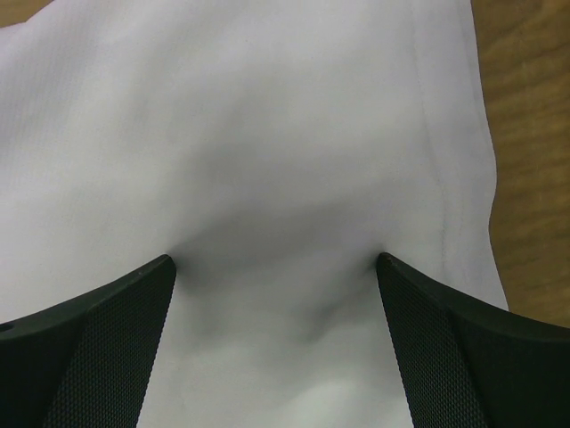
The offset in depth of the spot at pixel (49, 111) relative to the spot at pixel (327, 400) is -27 millimetres.
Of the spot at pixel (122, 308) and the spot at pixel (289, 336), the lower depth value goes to the spot at pixel (122, 308).
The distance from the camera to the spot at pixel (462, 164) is 140 millimetres.
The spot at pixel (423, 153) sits 140 millimetres from the camera.
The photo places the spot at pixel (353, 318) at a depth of 157 millimetres.
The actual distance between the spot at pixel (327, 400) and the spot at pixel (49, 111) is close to 177 millimetres.
